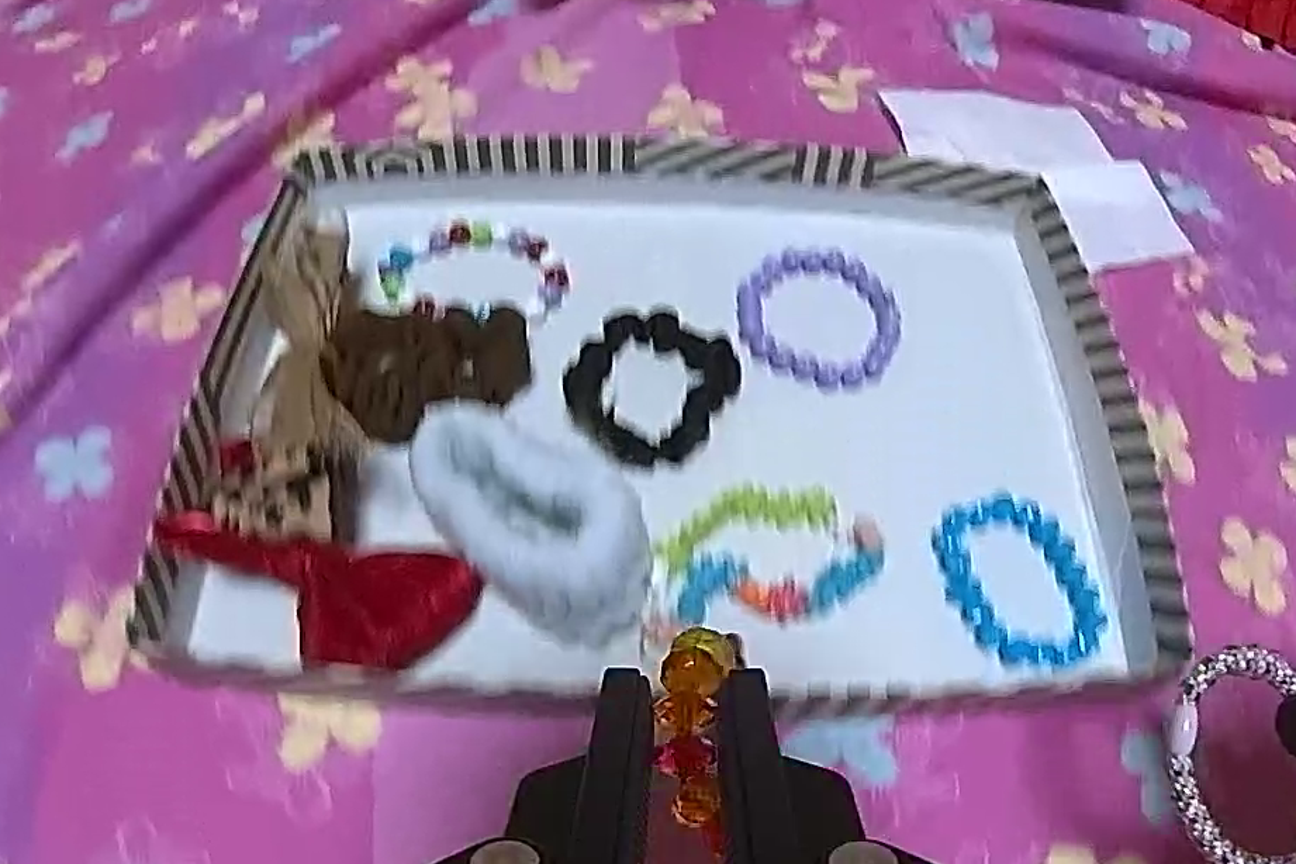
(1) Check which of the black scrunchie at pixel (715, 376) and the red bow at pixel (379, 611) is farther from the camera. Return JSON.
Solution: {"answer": "black scrunchie"}
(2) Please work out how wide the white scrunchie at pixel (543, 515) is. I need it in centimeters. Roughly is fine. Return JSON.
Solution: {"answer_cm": 5}
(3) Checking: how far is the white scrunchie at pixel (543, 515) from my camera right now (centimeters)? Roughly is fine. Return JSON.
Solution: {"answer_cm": 24}
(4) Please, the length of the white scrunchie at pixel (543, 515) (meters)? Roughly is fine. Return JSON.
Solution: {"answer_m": 0.09}
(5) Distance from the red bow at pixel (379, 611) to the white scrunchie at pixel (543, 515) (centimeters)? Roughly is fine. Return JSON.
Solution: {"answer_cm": 6}
